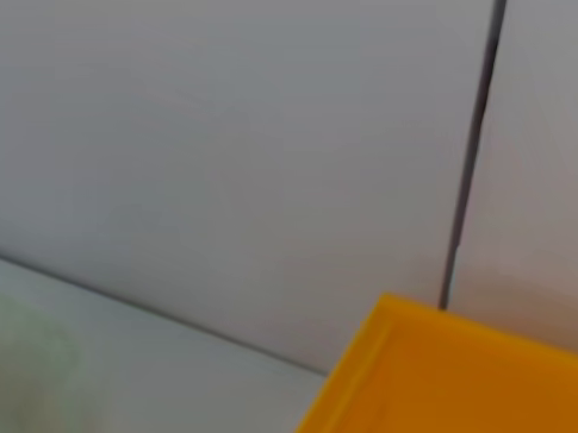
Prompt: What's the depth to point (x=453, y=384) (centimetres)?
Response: Estimated at 37.9 centimetres.

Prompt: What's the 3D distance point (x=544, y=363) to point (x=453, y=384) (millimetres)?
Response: Just about 50 millimetres.

